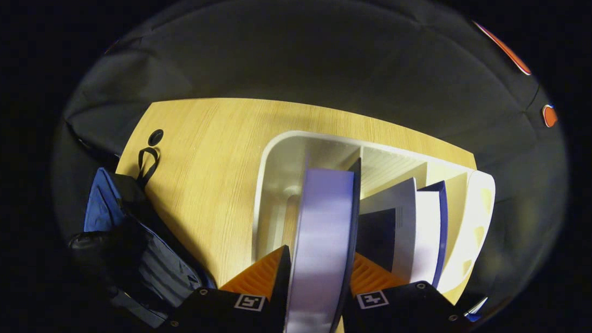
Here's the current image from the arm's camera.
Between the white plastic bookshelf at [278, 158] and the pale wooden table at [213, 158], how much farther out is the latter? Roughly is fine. 6 in
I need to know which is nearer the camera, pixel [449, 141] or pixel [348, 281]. pixel [348, 281]
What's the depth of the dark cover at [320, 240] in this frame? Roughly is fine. 4 in
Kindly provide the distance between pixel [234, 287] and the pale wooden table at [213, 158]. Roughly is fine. 12 in
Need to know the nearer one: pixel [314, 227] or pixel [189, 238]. pixel [314, 227]
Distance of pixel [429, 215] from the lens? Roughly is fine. 3 in
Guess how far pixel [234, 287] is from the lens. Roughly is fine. 3 in
